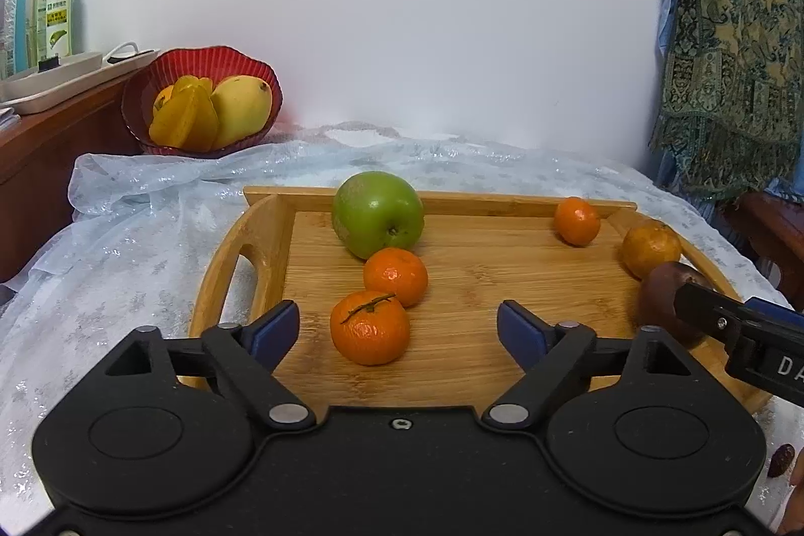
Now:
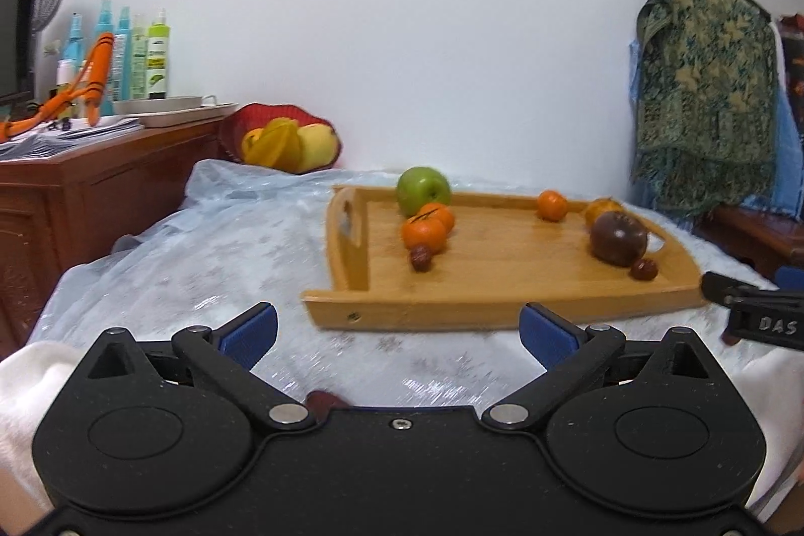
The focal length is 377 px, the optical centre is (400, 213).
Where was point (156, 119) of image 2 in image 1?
[33, 103]
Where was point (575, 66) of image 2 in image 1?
[595, 1]
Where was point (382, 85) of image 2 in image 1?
[342, 13]
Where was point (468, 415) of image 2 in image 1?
on the gripper
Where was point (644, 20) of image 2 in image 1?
out of view
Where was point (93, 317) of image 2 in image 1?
out of view
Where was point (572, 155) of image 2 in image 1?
[584, 110]
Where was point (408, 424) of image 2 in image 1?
on the gripper
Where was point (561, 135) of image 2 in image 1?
[572, 84]
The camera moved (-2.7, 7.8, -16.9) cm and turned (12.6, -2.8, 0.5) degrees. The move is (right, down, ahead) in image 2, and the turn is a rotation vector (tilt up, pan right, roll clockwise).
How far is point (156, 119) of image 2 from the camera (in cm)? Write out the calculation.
Same point in image 1: (33, 103)
Lens distortion: too large to triangulate
Depth by eye ≈ 44.4 cm
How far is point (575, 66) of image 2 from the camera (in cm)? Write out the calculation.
Same point in image 1: (595, 1)
Lens distortion: too large to triangulate
Depth by eye ≈ 74.5 cm
